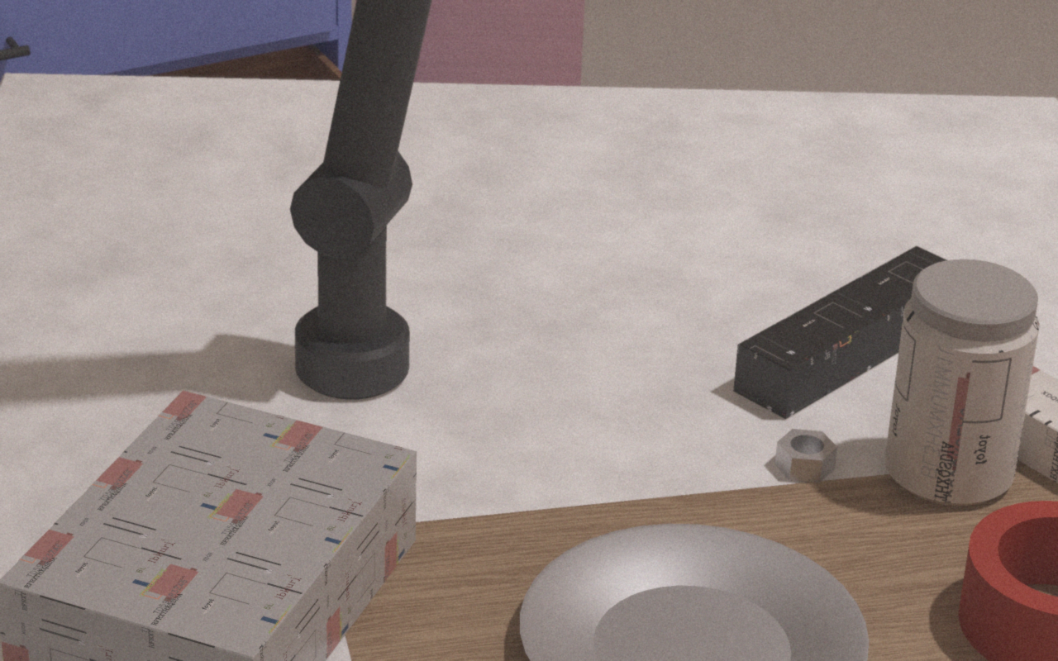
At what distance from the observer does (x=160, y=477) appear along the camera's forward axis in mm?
1421

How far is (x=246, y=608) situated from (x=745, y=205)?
25.58 inches

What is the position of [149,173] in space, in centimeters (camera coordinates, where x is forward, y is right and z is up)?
(185.8, -27.8, 11.5)

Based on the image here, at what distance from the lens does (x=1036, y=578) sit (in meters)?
1.47

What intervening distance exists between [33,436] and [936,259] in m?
0.61

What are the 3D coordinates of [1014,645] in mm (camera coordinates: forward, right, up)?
(1394, 266, -173)

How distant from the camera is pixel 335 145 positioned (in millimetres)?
1537

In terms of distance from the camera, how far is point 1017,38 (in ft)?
13.47

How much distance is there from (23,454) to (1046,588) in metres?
0.62

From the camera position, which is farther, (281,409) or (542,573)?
(281,409)

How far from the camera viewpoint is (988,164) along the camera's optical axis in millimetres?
1914

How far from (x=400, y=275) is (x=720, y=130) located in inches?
13.01

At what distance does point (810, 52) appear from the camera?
4.04m

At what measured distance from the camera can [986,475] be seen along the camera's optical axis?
4.991 feet

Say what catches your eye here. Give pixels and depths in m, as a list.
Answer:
- nut (806, 455): 1.547 m
- jar (962, 382): 1.484 m

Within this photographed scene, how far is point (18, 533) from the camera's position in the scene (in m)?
1.48

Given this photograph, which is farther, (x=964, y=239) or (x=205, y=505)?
(x=964, y=239)

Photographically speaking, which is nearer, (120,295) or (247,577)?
(247,577)
